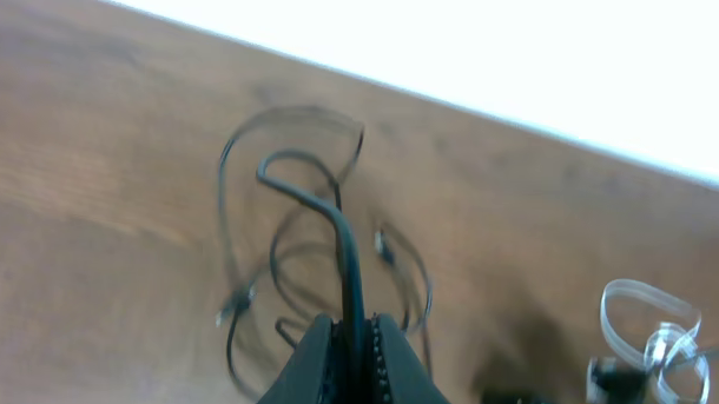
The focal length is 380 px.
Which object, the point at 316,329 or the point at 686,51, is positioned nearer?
the point at 316,329

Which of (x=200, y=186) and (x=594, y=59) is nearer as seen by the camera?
(x=200, y=186)

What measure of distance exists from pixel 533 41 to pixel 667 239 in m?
0.410

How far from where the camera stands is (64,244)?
40.0cm

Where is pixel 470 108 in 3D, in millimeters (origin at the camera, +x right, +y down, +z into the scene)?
(194, -163, 670)

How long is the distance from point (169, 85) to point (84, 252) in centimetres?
25.2

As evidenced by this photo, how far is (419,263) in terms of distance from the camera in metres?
0.504

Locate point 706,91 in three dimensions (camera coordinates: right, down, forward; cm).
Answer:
(56.1, -17.9, 61.8)

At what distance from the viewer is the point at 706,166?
0.757m

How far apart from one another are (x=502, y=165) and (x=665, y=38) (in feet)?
0.935

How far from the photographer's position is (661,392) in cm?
51.0

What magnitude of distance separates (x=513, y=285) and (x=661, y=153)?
0.477 m

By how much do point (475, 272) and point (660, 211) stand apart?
418 millimetres

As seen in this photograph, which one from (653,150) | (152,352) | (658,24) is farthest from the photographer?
(653,150)

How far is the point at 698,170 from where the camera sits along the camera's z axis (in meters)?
0.761

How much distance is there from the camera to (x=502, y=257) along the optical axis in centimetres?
54.3

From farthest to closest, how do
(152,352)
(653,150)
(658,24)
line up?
(653,150)
(658,24)
(152,352)

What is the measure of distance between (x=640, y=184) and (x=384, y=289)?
1.806 feet

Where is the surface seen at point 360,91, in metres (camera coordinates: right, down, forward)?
(0.001, -0.179, 0.619)

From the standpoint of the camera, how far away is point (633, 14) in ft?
1.737

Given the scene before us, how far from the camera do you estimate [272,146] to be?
0.526 meters

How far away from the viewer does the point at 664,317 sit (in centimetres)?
57.0

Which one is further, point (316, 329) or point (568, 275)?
point (568, 275)
